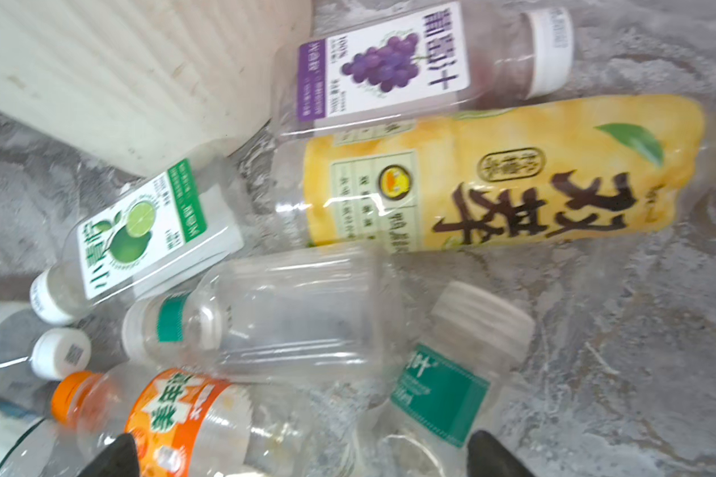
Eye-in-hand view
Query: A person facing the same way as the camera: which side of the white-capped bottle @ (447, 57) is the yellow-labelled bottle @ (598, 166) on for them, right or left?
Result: right
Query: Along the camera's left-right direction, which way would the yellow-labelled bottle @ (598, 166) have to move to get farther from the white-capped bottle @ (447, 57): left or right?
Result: right
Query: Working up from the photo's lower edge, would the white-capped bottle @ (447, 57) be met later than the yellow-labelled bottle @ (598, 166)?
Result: yes
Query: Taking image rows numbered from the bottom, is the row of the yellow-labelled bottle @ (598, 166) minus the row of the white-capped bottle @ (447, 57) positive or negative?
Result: negative
